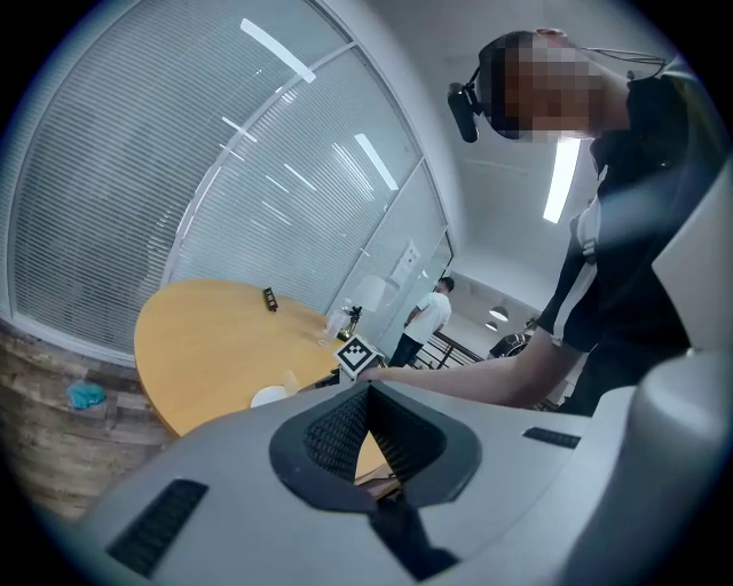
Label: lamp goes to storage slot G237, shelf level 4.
depth from camera for the surface at 386,324
Give it in m.
Answer:
2.19
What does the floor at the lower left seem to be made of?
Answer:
Wood or wood-look planks
What's the z-distance of the surface at 435,223 from the camera? Give it in m.
Answer:
1.92
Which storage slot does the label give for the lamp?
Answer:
The label gives storage slot G237 for the lamp.
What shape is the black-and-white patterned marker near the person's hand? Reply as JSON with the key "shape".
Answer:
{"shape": "square"}
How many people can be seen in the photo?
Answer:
Two people
Distance of the plate @ 269,396 from the lens? Give it in m.
Answer:
0.31
